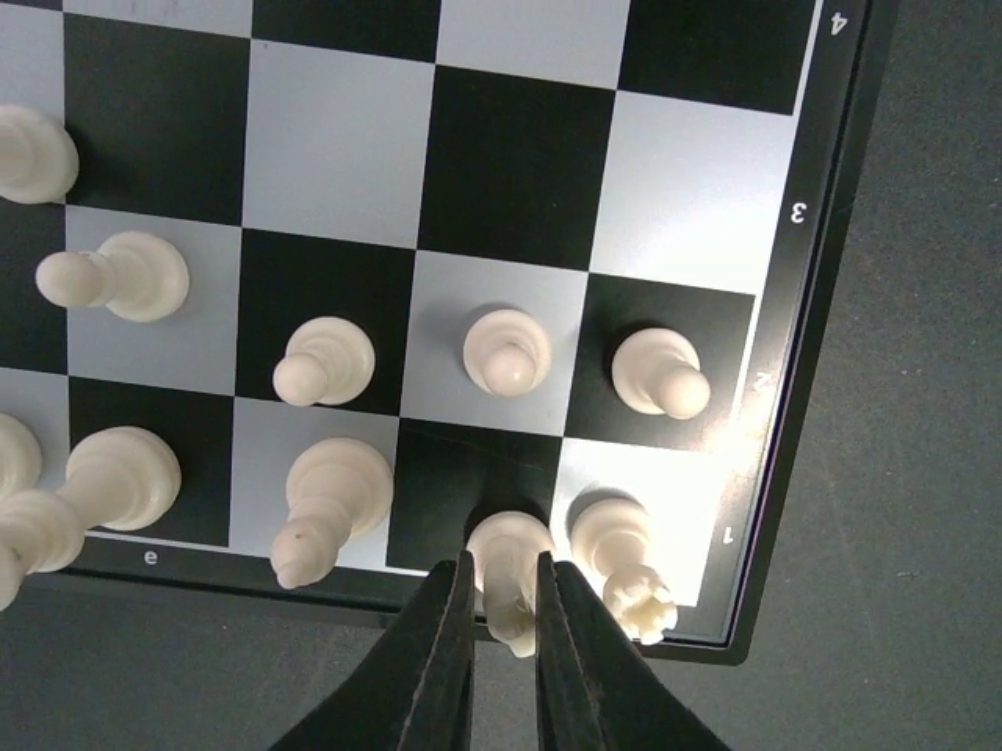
1. How far is the pawn at pixel <133, 274> away from the board at pixel <614, 168>? Reply in plain English.
Measured in 3D, the distance from the pawn at pixel <133, 274> to the board at pixel <614, 168> is 8.3 centimeters.
2. depth from camera for the pawn at pixel <133, 274>
Reply in plain English.
The z-distance from the camera to the pawn at pixel <133, 274> is 10.0 centimeters.
3. What's the physical length of the pawn at pixel <133, 274>? Reply in plain English.
The maximum extent of the pawn at pixel <133, 274> is roughly 2.4 centimeters.
